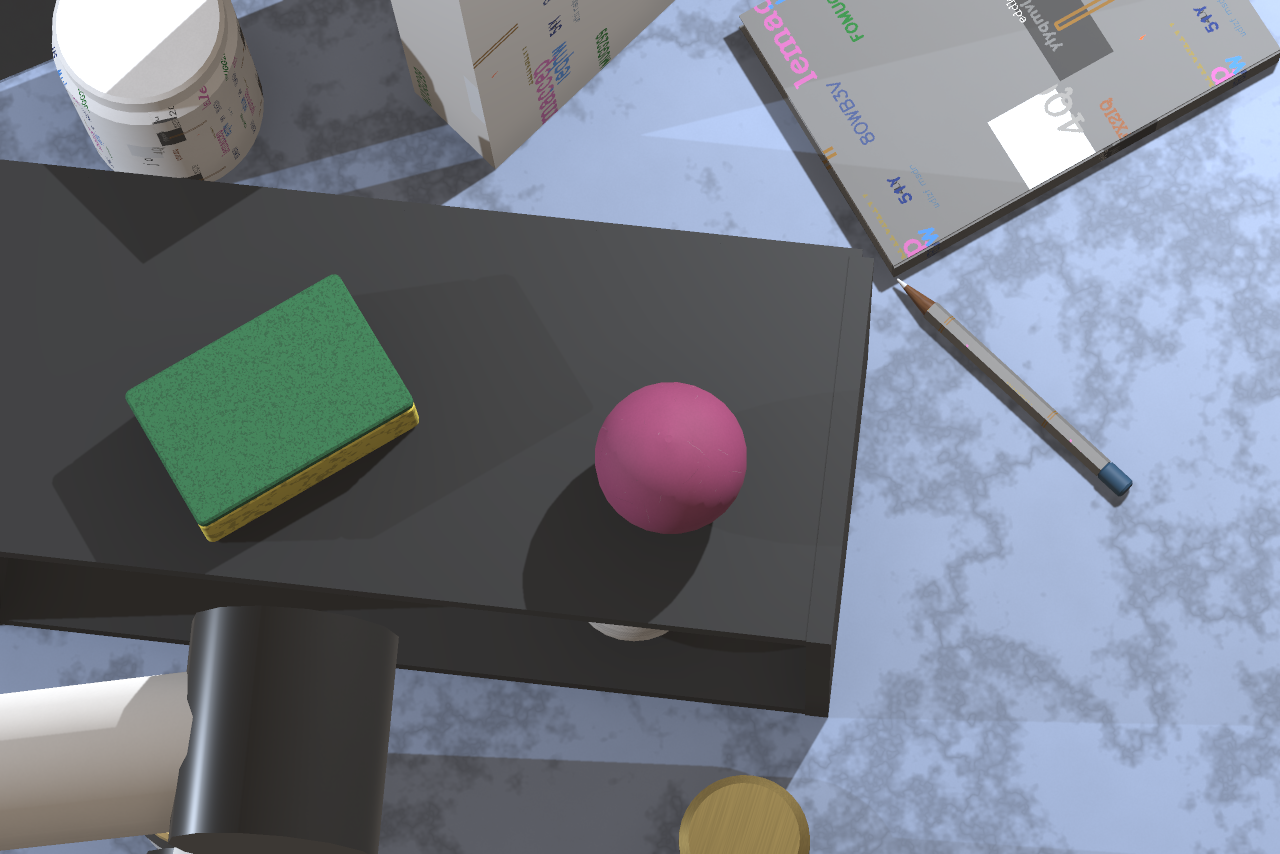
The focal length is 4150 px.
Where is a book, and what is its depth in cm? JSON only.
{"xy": [988, 96], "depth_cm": 187.6}
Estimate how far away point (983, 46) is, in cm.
188.2
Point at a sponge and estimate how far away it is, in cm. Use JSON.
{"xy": [273, 407], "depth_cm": 167.0}
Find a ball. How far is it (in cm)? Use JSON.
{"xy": [670, 458], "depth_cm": 163.1}
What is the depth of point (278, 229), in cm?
172.5
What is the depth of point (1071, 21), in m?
1.88
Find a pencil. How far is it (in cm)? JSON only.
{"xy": [1020, 392], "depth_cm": 184.6}
